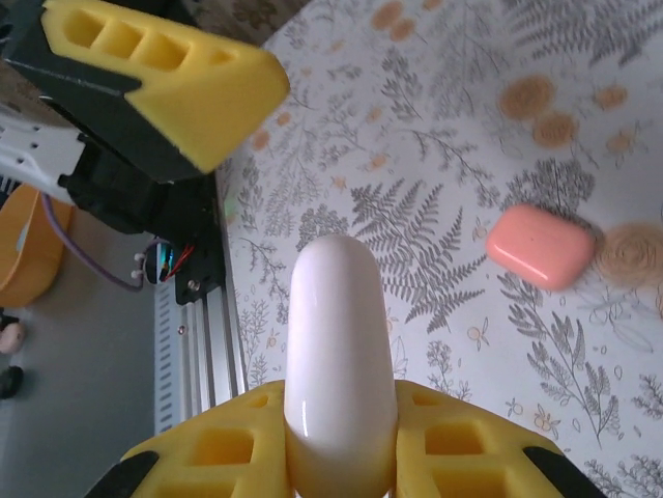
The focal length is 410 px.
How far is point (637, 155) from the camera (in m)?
0.26
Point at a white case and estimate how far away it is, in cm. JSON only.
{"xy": [341, 354], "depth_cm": 7.4}
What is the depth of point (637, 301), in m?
0.23
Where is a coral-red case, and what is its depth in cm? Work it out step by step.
Location: (539, 246)
Endpoints: (497, 222), (583, 271)
Span in pixels = √((583 - 497)² + (271 - 222)²) = 99 px
Real span ≈ 5.8 cm
Depth = focal length × real span / span in pixels = 410 × 5.8 / 99 = 24.0 cm
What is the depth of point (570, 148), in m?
0.28
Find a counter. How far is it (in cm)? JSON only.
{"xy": [445, 156], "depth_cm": 33.6}
